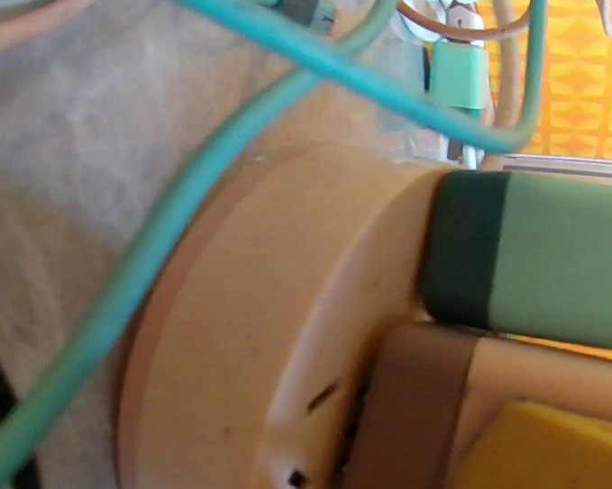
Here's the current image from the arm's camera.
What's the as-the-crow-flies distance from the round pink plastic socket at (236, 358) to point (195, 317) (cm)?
0.9 cm
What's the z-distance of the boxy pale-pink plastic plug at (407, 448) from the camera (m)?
0.083 m
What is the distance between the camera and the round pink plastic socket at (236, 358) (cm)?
7.9 cm
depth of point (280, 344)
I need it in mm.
77 mm
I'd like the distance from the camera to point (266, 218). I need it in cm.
8.9 cm
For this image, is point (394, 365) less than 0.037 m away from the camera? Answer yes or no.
No
